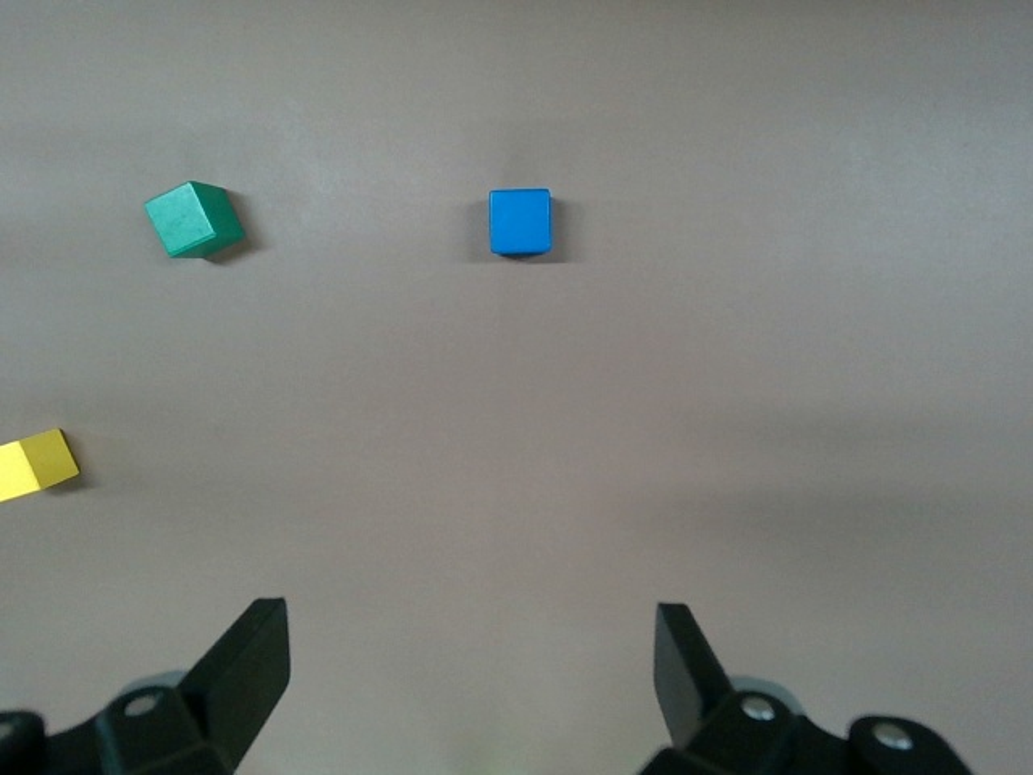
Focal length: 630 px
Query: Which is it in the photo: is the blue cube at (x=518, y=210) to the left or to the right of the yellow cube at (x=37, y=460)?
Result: right
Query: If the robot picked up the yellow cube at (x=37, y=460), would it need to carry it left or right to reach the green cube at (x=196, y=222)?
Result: right
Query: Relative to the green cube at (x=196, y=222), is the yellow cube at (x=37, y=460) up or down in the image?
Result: down
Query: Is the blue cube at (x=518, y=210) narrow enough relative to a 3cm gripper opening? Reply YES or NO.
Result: NO
